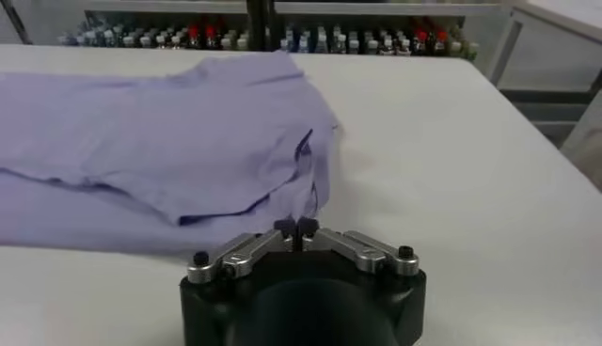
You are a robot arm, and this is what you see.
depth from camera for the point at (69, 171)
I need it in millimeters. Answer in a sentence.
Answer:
Looking through the camera, the point at (69, 171) is about 294 mm away.
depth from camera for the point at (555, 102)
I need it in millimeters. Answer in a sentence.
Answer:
Looking through the camera, the point at (555, 102) is about 2083 mm away.
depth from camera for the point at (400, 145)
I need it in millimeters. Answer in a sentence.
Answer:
Looking through the camera, the point at (400, 145) is about 343 mm away.
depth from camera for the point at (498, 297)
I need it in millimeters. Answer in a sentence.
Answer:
Looking through the camera, the point at (498, 297) is about 206 mm away.
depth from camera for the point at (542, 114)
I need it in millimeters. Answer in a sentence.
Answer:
Looking through the camera, the point at (542, 114) is about 2005 mm away.
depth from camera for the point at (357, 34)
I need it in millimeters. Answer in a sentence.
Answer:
Looking through the camera, the point at (357, 34) is about 1435 mm away.
